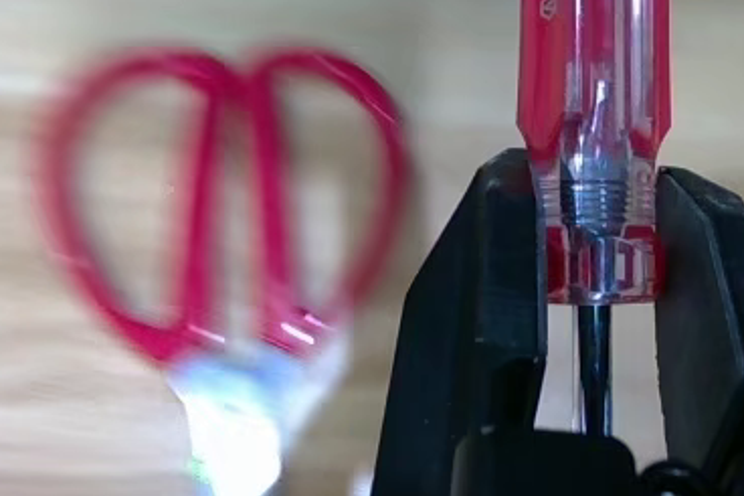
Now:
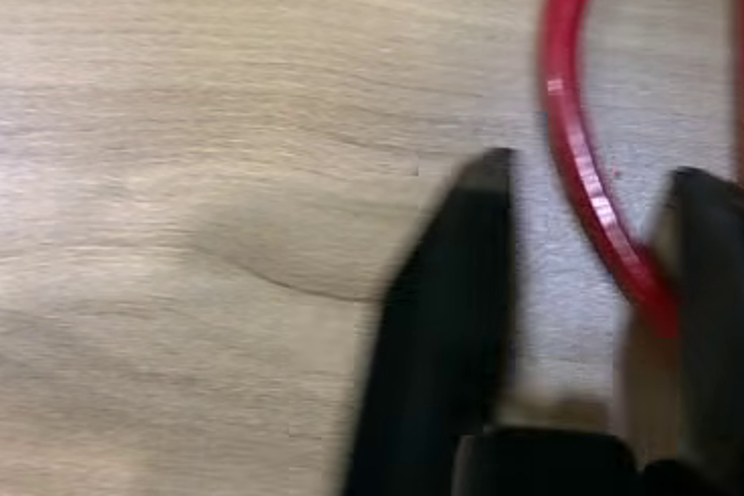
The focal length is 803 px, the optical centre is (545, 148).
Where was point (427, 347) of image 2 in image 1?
on the gripper
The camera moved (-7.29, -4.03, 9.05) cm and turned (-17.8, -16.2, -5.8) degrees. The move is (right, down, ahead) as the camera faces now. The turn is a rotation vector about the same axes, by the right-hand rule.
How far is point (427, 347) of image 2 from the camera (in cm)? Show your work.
In image 1: it moves with the camera, so can't triangulate
Depth by eye: about 8.2 cm
